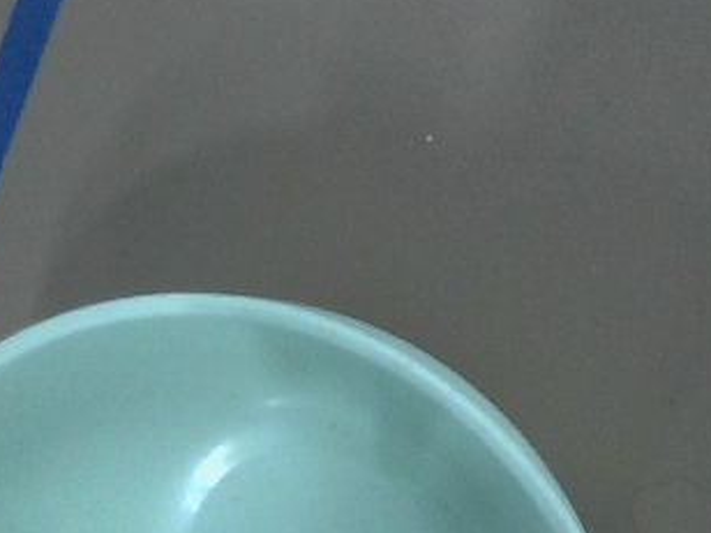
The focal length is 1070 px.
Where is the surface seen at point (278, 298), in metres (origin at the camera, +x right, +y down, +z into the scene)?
(-0.015, 0.006, 0.211)

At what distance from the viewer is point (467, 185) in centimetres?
19.9

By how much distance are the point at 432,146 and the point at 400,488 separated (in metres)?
0.062

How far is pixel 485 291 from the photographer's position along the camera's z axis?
201 mm

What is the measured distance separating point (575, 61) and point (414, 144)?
0.112 ft

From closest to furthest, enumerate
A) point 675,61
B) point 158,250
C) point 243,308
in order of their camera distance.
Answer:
point 243,308 < point 675,61 < point 158,250

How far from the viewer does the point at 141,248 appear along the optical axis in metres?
0.216

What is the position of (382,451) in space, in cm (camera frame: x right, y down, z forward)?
(0.5, 3.2, 19.2)

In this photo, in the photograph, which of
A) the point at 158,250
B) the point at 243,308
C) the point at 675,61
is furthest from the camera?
the point at 158,250

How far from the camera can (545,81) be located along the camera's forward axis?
0.193 meters

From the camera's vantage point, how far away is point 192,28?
8.18 inches

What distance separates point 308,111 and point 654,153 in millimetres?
66

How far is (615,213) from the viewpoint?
193 millimetres

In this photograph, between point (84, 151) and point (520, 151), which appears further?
point (84, 151)

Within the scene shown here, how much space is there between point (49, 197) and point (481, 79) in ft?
0.293

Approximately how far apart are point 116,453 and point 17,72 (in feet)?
0.257

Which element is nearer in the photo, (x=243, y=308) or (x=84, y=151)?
(x=243, y=308)

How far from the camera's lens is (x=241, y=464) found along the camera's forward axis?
0.201m

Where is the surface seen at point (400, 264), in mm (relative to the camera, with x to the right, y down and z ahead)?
(9, 0, 205)

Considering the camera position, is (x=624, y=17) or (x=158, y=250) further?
(x=158, y=250)

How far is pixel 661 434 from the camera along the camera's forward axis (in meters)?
0.197

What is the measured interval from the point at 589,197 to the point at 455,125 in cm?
2.8

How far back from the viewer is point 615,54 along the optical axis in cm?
18.9
